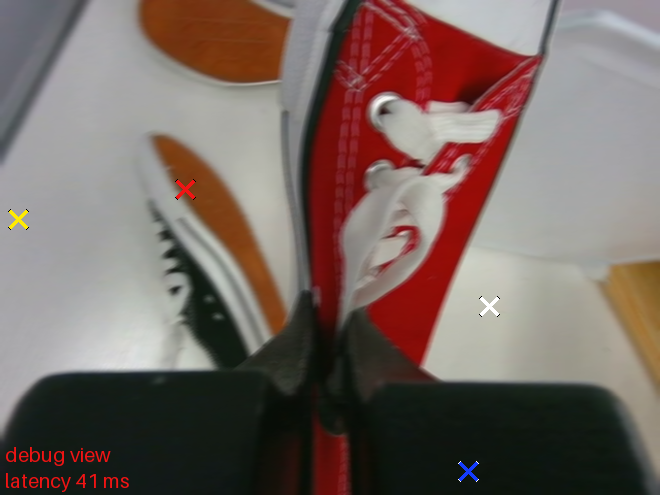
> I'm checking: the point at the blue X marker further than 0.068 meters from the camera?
Nope.
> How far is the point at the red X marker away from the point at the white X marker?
0.364 meters.
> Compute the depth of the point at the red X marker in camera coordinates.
0.328 meters.
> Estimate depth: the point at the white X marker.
0.484 meters.
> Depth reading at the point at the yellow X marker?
0.345 meters.
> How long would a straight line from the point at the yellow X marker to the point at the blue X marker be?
0.426 meters.
